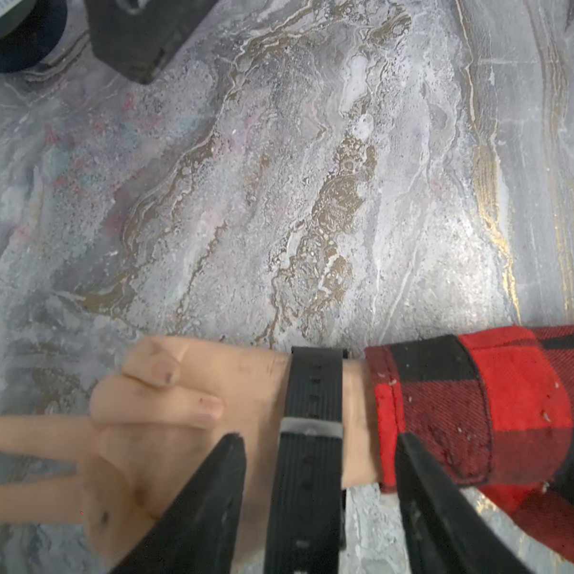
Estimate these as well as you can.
<question>How far forward of the tool tip is the plaid sleeve cuff @ <428, 389>, along the tool axis in inches?</question>
<answer>1.0in</answer>
<question>Along the hand's own axes, what displacement gets it to the strap @ <304, 524> in inches?</question>
<answer>left 0.2in, then down 0.7in, then back 0.4in</answer>
<question>Please say whether the plaid sleeve cuff @ <428, 389> lies to the right of the robot's hand. (Y/N)</question>
<answer>Y</answer>
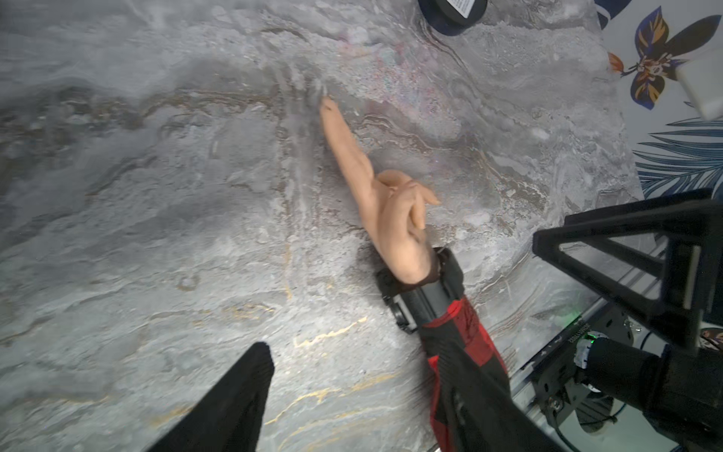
<question>How far forward of the tool tip is the watch @ <418, 305>, along the tool axis in inches?</question>
<answer>3.7in</answer>
<question>Please say whether the watch @ <418, 305> lies to the right of the robot's hand. (Y/N)</question>
<answer>Y</answer>
